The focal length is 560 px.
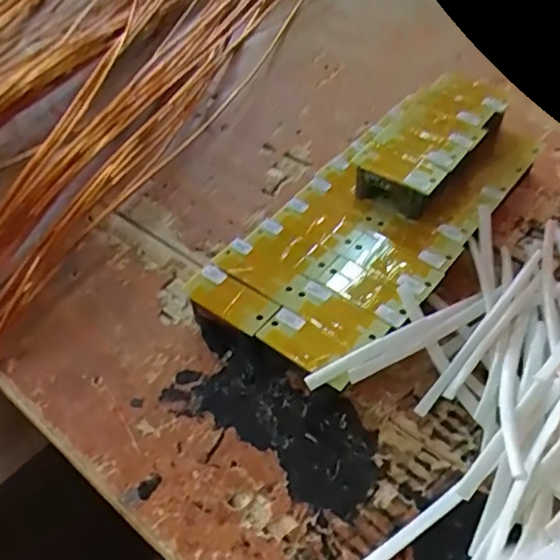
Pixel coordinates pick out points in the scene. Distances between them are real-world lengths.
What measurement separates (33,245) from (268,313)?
8.68 inches

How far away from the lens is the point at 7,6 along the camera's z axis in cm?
94.7

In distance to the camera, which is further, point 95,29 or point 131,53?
point 95,29

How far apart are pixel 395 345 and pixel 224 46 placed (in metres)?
0.544

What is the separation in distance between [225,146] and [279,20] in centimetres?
31.2

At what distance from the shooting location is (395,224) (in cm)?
45.5

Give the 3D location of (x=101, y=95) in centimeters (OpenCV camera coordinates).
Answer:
(-19.4, -20.0, 61.5)

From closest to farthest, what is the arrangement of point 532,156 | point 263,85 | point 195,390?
1. point 195,390
2. point 532,156
3. point 263,85

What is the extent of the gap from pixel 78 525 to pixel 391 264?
0.605 metres

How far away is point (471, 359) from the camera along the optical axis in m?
0.383

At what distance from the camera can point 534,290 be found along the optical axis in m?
0.426

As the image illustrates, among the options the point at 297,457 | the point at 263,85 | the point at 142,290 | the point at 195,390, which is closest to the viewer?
the point at 297,457

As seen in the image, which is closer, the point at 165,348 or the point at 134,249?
the point at 165,348

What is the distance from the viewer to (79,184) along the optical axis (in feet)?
1.726

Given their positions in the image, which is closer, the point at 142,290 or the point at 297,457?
the point at 297,457

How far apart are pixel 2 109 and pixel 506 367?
559 millimetres

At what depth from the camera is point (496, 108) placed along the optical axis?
0.503 m

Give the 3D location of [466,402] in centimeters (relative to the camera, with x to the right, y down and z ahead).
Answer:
(12.2, 8.0, 37.0)

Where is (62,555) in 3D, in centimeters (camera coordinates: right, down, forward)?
(-30.1, 38.0, 77.9)

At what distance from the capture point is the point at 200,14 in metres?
0.821

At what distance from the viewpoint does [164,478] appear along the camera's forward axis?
1.189 feet

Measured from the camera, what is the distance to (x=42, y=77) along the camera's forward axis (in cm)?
66.4

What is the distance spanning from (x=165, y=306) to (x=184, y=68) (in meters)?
0.383
